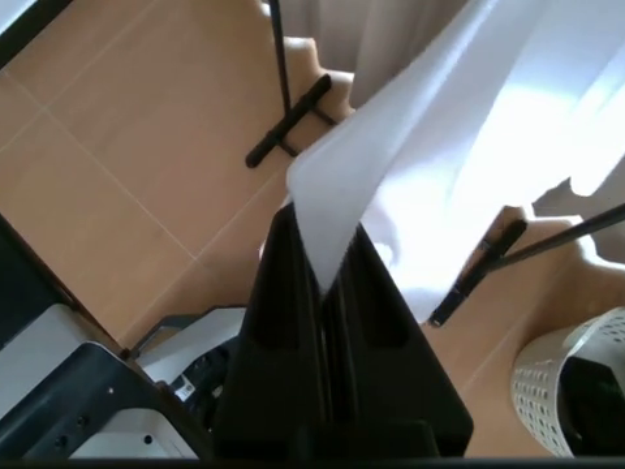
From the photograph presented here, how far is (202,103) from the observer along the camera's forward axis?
1461 mm

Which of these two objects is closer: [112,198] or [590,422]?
[590,422]

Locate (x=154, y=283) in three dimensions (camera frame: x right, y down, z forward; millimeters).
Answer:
(-508, 157, 1319)

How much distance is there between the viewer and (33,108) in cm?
149.1

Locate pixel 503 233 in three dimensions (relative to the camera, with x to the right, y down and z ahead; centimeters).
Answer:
(56.0, -0.2, 128.1)

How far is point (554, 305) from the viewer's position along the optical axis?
1.25m

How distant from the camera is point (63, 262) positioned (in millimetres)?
1346

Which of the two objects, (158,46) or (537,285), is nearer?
(537,285)

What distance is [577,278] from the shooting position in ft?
4.14

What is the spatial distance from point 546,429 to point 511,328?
1.125ft

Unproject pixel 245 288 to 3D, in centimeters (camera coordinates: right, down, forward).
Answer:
(-21.0, 16.8, 130.1)

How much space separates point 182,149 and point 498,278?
1.08 metres

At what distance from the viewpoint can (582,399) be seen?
3.742 feet

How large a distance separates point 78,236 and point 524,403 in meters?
1.41

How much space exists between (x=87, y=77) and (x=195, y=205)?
2.234ft

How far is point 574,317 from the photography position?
1.24 metres

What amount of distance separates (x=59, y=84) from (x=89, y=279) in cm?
76.9

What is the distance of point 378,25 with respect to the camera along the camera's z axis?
1038 mm

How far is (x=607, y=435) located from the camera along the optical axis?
3.312ft

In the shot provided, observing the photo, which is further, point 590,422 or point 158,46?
point 158,46

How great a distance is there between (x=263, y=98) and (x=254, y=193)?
1.142 feet
